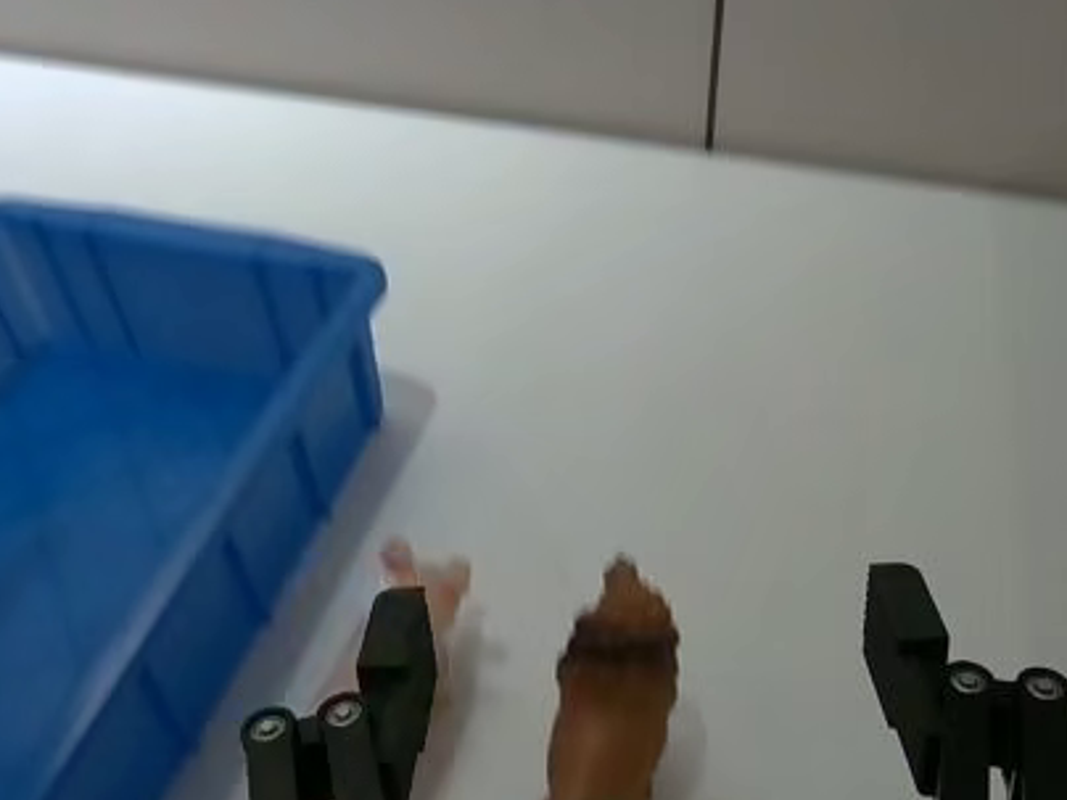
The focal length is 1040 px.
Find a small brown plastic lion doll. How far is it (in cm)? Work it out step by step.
Position in the image: (619, 656)
Edge pixels: (560, 696), (666, 717)
Apparent size = √((666 - 560)² + (717 - 696)²) = 108 px
Physical size ≈ 3.2 cm
Depth = focal length × physical size / apparent size = 1040 × 3.2 / 108 = 30.8 cm
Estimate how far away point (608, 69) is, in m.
0.574
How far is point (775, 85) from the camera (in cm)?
55.5
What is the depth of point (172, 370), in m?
0.442
